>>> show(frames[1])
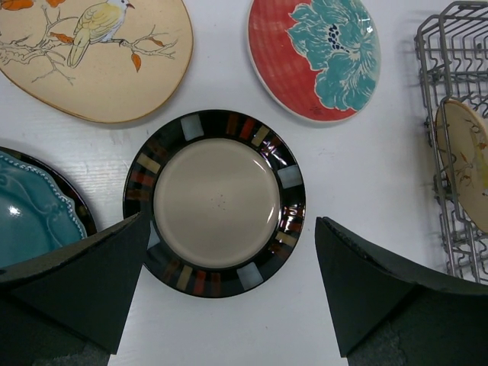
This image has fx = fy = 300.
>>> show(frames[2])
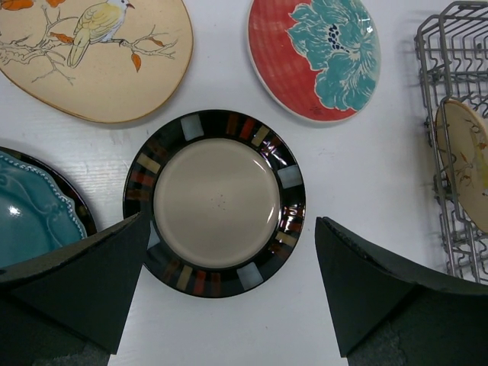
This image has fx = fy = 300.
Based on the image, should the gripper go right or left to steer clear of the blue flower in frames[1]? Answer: left
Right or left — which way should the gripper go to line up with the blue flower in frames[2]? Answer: right
